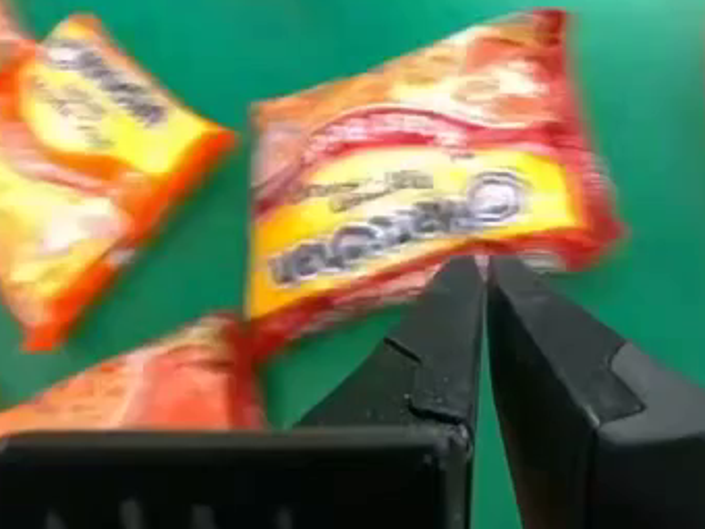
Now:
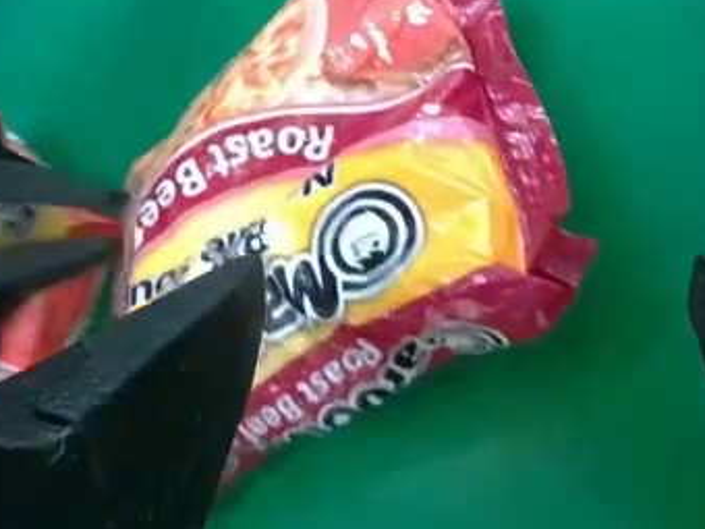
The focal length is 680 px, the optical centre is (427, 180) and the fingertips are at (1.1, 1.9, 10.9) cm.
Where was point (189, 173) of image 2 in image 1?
[353, 126]
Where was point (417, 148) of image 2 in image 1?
[531, 157]
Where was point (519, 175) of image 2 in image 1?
[589, 187]
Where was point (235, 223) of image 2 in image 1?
[400, 166]
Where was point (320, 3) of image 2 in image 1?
[463, 51]
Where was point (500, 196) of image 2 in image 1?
[579, 194]
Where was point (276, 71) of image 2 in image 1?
[428, 83]
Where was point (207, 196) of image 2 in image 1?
[372, 144]
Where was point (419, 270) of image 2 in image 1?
[529, 220]
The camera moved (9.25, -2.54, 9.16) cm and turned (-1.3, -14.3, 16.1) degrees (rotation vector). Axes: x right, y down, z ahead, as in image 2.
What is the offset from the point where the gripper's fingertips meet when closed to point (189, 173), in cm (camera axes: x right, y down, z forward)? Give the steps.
Same point in image 1: (353, 126)
Lens distortion: small
With the camera's turn undone = (353, 126) rotated by (1.3, 14.3, -16.1) degrees = (507, 109)
Parallax in x = 507 − 189 = 318 px
Pixels from centre = 507 − 427 = 80 px
Depth = (focal length × move right − pixels from centre × move ahead) / parallax = (680 × 9.25 − 80 × 9.16) / 318 = (6290 − 732.8) / 318 = 5557.2 / 318 = 17.5 cm
Right of the camera = (x − centre x) × depth / focal length = (189 − 427) × 17.5 / 680 = -6.1 cm
Down from the camera = (y − centre y) × depth / focal length = (173 − 180) × 17.5 / 680 = -0.2 cm
Offset = (right, down, depth) − fingertips = (-6.1, -0.2, 17.5) − (1.1, 1.9, 10.9) = (-7.2, -2.1, 6.6) cm
If I closed now, would that point be between the fingertips? no
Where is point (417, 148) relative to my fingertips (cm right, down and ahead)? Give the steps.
Same point in image 1: (531, 157)
Lens distortion: small
With the camera's turn undone = (531, 157) rotated by (1.3, 14.3, -16.1) degrees = (700, 84)
Parallax in x = 700 − 417 = 283 px
Pixels from centre = 700 − 427 = 273 px
Depth = (focal length × move right − pixels from centre × move ahead) / parallax = (680 × 9.25 − 273 × 9.16) / 283 = (6290 − 2500.68) / 283 = 3789.32 / 283 = 13.4 cm
Right of the camera = (x − centre x) × depth / focal length = (417 − 427) × 13.4 / 680 = -0.2 cm
Down from the camera = (y − centre y) × depth / focal length = (148 − 180) × 13.4 / 680 = -0.6 cm
Offset = (right, down, depth) − fingertips = (-0.2, -0.6, 13.4) − (1.1, 1.9, 10.9) = (-1.3, -2.5, 2.5) cm
If I closed now, would that point be between the fingertips? no
